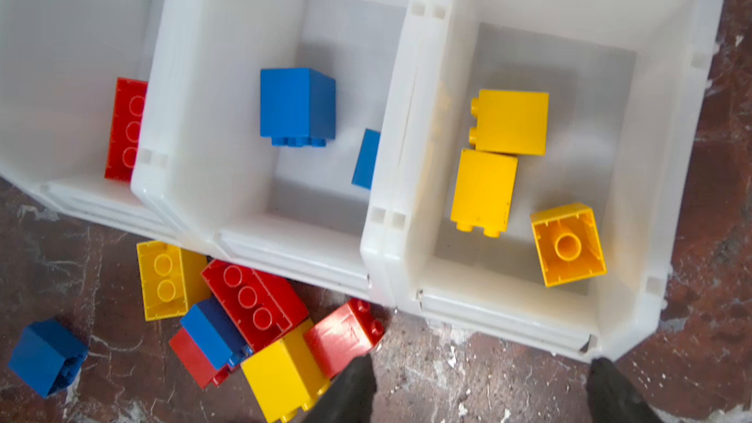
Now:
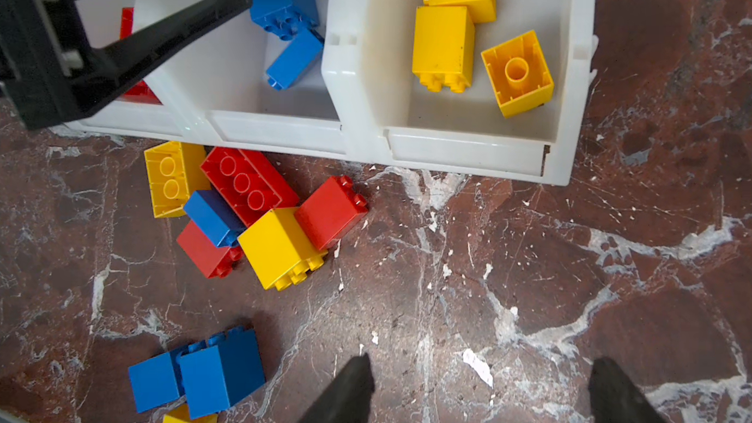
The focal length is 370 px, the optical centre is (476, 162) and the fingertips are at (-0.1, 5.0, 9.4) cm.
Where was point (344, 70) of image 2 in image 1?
[388, 253]
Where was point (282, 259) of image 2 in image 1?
[290, 395]
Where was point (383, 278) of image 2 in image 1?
[394, 407]
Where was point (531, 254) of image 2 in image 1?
[552, 406]
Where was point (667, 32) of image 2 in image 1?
[720, 199]
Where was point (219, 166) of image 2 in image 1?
[222, 275]
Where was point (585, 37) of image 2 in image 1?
[663, 269]
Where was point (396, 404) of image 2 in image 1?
out of view
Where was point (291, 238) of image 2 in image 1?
[301, 371]
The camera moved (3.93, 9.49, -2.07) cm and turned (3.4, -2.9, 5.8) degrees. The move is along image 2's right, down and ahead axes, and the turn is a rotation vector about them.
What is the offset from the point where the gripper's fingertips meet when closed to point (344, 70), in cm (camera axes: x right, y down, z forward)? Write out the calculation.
In image 1: (388, 253)
Lens distortion: small
Corrected for the turn = (388, 253) rotated by (-3.4, 2.9, -5.8) degrees = (417, 283)
Shift in y = 283 - 70 = 213 px
Pixels from centre = 283 - 162 = 121 px
Depth = (focal length × move down - pixels from centre × move ahead) / shift = (370 × 9.49 - 121 × (-2.07)) / 213 = (3511.3 - (-250.47)) / 213 = 3761.77 / 213 = 17.7 cm
Right of the camera ≈ -6.3 cm
Down from the camera ≈ -4.1 cm
From the fingertips = (right, down, depth) - fingertips = (-6.3, -4.1, 17.7) - (-0.1, 5.0, 9.4) = (-6.2, -9.1, 8.3) cm
Would closing now pinch that exact spot? no
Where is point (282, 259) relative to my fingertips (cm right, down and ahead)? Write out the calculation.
In image 1: (290, 395)
Lens distortion: small
Corrected for the turn = (290, 395) rotated by (-3.4, 2.9, -5.8) degrees = (332, 438)
Shift in y = 438 - 259 = 179 px
Pixels from centre = 438 - 162 = 276 px
Depth = (focal length × move down - pixels from centre × move ahead) / shift = (370 × 9.49 - 276 × (-2.07)) / 179 = (3511.3 - (-571.32)) / 179 = 4082.62 / 179 = 22.8 cm
Right of the camera ≈ -11.9 cm
Down from the camera ≈ 5.6 cm
From the fingertips = (right, down, depth) - fingertips = (-11.9, 5.6, 22.8) - (-0.1, 5.0, 9.4) = (-11.8, 0.6, 13.4) cm
Would closing now pinch that exact spot? no
